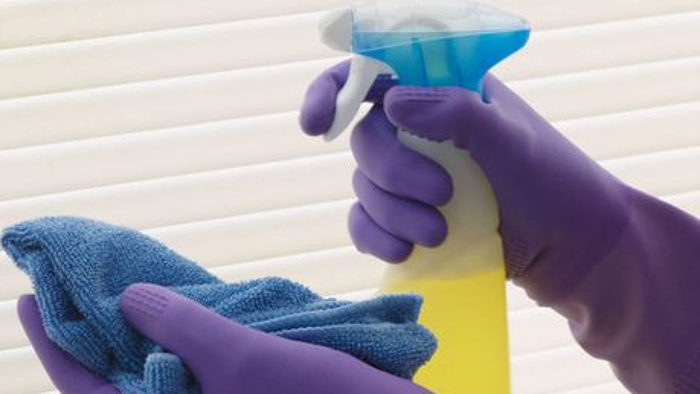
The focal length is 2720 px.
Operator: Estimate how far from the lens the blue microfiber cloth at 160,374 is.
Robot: The depth is 114.4 cm.
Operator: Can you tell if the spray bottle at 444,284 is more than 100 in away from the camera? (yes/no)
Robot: no
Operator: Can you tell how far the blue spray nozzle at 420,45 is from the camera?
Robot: Somewhere near 121.9 cm.
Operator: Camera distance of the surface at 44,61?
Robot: Maybe 132.4 cm.
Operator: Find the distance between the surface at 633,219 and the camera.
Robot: Approximately 135.8 cm.
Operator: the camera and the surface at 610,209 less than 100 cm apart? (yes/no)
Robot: no
